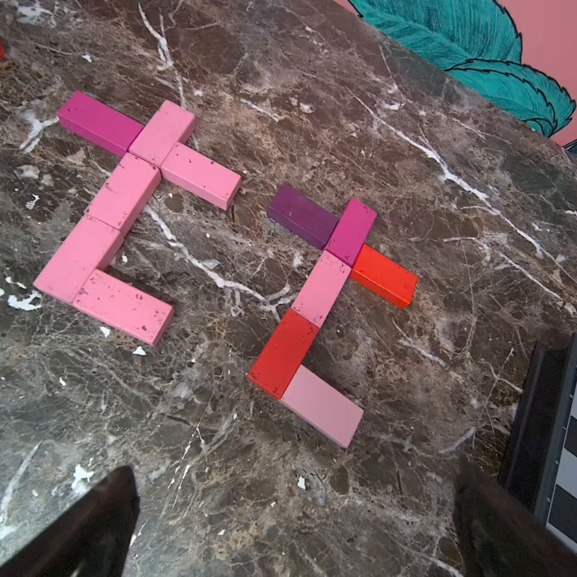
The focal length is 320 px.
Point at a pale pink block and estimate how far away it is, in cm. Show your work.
Pixel: (318, 403)
Edge pixels: (290, 382), (355, 431)
Apparent size = √((355 - 290)² + (431 - 382)²) = 81 px
True size ≈ 6.0 cm
Depth = focal length · true size / apparent size = 320 · 6.0 / 81 = 23.7 cm
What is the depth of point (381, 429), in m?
0.267
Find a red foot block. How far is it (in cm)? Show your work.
Pixel: (280, 359)
Edge pixels: (263, 388), (305, 319)
Apparent size = √((305 - 263)² + (388 - 319)²) = 81 px
True size ≈ 5.9 cm
Depth = focal length · true size / apparent size = 320 · 5.9 / 81 = 23.3 cm
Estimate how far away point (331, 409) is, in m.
0.247
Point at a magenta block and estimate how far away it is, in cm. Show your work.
Pixel: (94, 121)
Edge pixels: (89, 140), (107, 106)
Apparent size = √((107 - 89)² + (140 - 106)²) = 38 px
True size ≈ 3.1 cm
Depth = focal length · true size / apparent size = 320 · 3.1 / 38 = 26.1 cm
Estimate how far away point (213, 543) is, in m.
0.217
